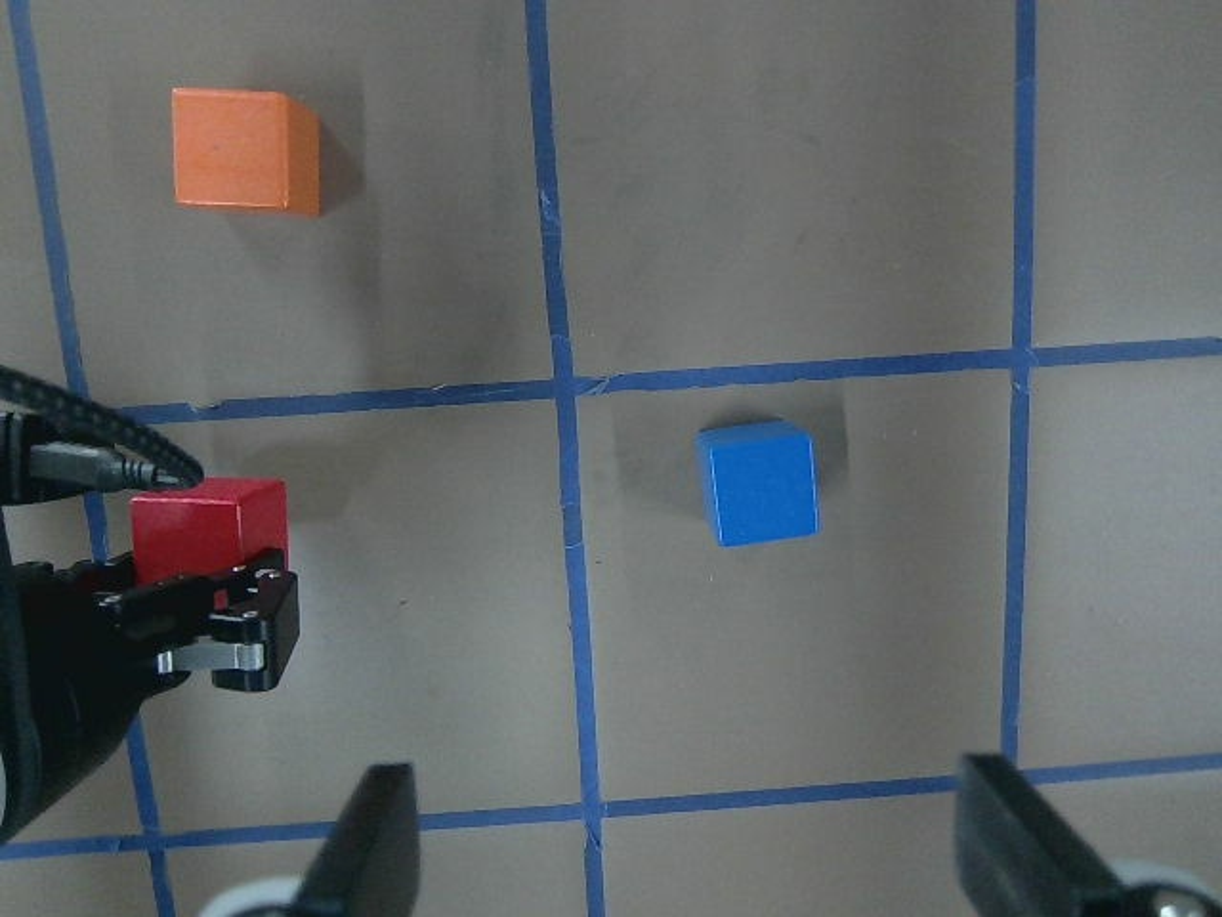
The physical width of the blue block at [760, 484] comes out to 5 centimetres.
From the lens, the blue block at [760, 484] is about 41 centimetres away.
